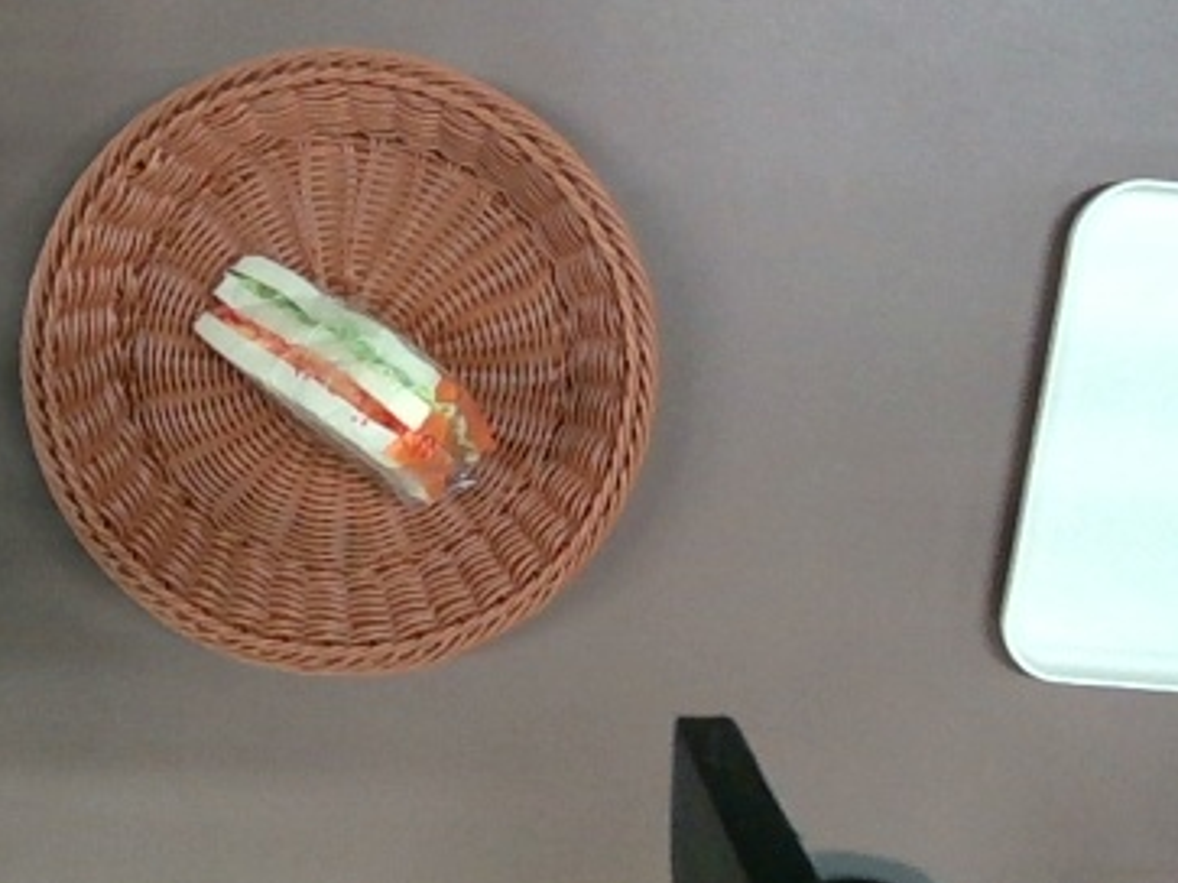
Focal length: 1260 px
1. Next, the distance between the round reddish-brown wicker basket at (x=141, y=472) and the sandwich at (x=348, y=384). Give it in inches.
Looks like 4.7 in.
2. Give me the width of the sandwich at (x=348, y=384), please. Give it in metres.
Around 0.056 m, I'd say.
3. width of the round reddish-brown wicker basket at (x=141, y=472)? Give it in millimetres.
The round reddish-brown wicker basket at (x=141, y=472): about 295 mm.
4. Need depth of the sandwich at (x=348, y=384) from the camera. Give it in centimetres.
Close to 57.8 cm.
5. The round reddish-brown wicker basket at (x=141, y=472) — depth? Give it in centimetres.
I'd say 61.4 cm.
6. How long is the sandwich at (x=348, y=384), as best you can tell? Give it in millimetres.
Somewhere around 150 mm.
